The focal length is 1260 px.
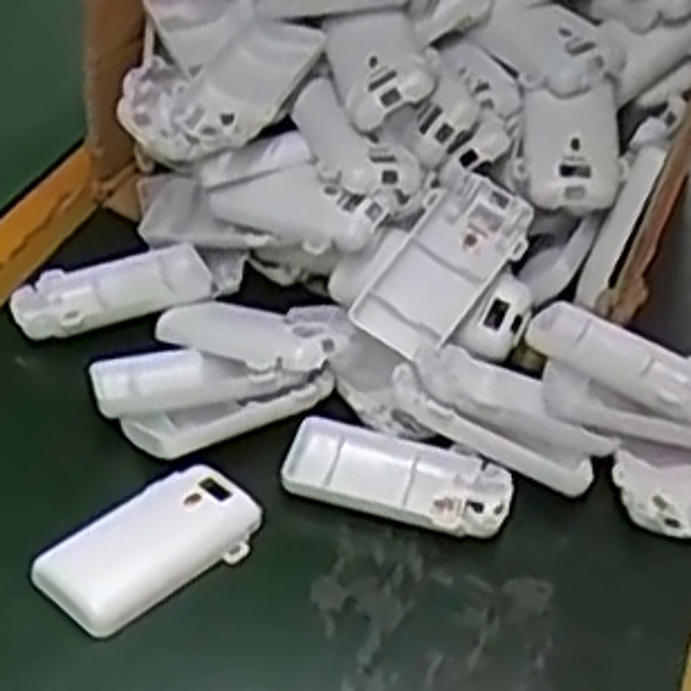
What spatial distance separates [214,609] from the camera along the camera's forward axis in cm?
48.8

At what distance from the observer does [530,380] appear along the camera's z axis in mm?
592

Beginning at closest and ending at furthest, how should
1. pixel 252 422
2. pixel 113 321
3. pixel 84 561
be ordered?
pixel 84 561 → pixel 252 422 → pixel 113 321

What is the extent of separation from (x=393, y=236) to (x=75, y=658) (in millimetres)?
262

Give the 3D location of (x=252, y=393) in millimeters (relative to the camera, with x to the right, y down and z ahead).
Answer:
(-41, 21, 554)

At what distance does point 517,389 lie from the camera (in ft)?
1.929

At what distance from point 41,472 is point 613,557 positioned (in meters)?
0.245

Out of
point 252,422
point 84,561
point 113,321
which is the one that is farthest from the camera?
point 113,321

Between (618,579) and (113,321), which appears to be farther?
(113,321)

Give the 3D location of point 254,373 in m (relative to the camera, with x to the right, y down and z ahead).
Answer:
(-0.040, 0.012, 0.555)

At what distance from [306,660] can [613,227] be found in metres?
0.265

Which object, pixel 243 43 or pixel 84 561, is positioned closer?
pixel 84 561

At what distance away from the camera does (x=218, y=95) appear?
0.627 m

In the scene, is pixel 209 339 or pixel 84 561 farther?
pixel 209 339

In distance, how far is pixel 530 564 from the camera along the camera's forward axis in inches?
20.87

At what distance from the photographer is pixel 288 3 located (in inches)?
25.29

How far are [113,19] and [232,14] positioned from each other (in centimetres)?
6.2

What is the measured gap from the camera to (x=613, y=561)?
1.750ft

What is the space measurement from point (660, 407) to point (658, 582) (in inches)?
3.13

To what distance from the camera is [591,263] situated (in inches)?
24.50

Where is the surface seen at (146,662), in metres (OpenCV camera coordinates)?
(-0.074, 0.119, 0.459)

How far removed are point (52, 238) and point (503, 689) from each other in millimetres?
341

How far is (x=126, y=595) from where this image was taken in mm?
471
